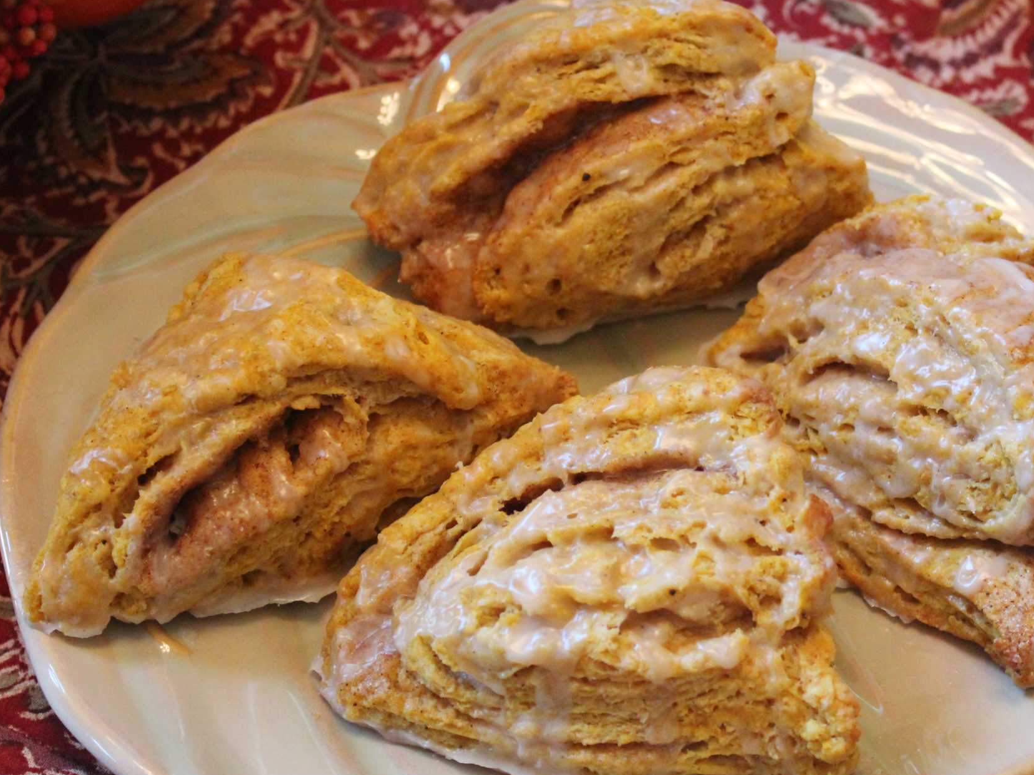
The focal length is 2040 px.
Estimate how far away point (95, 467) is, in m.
0.411
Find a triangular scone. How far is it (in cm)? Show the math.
Position in the image: (269, 442)
Endpoints: (25, 595), (489, 332)
Size in the image = sqrt((489 - 25)**2 + (595 - 332)**2) = 533 px
True size ~ 10.9 cm
Distance = focal length * true size / size in the image = 2040 * 10.9 / 533 = 41.7 cm
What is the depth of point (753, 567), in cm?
40.0
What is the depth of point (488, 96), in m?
0.460
